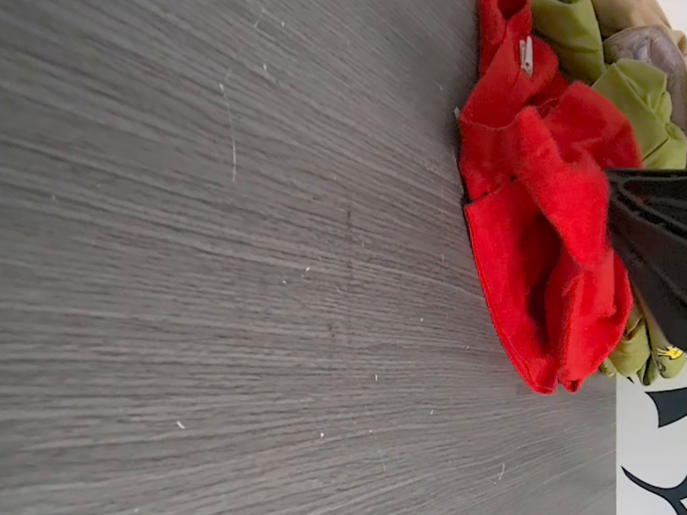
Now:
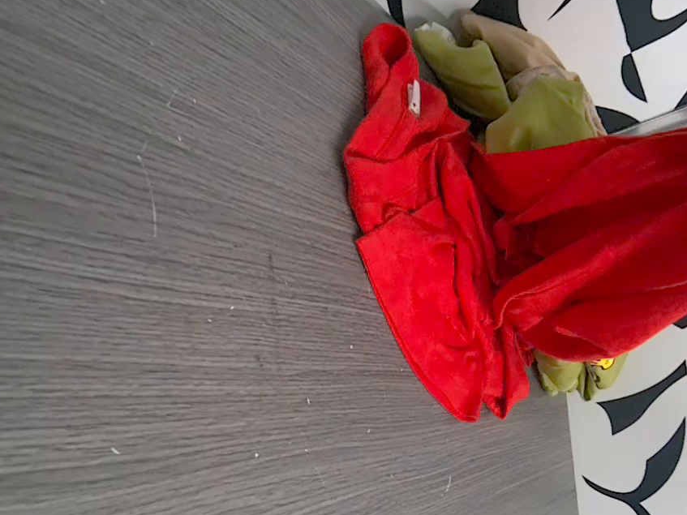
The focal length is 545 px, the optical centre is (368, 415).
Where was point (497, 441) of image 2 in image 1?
[550, 428]
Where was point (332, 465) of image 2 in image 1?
[394, 449]
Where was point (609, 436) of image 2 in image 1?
[655, 428]
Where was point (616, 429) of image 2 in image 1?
[664, 421]
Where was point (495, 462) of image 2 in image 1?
[546, 450]
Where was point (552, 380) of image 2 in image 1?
[616, 366]
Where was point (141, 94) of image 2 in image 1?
[227, 10]
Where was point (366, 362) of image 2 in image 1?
[434, 337]
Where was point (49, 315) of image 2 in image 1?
[118, 266]
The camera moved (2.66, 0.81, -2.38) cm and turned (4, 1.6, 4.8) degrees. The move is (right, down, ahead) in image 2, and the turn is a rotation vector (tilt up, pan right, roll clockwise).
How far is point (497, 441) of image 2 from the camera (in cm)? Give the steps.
Same point in image 1: (550, 428)
Lens distortion: small
Corrected for the turn = (550, 428) rotated by (-4, -1.6, -4.8) degrees = (536, 451)
Parallax in x = 536 - 497 = 39 px
Pixels from centre = 536 - 368 = 168 px
Depth = (focal length · move right - pixels from centre · move ahead) / parallax = (545 · 2.66 - 168 · (-2.38)) / 39 = (1449.7 - (-399.84)) / 39 = 1849.54 / 39 = 47.4 cm
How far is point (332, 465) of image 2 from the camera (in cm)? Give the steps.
Same point in image 1: (394, 449)
Lens distortion: small
Corrected for the turn = (394, 449) rotated by (-4, -1.6, -4.8) degrees = (383, 486)
Parallax in x = 383 - 332 = 51 px
Pixels from centre = 383 - 368 = 15 px
Depth = (focal length · move right - pixels from centre · move ahead) / parallax = (545 · 2.66 - 15 · (-2.38)) / 51 = (1449.7 - (-35.7)) / 51 = 1485.4 / 51 = 29.1 cm
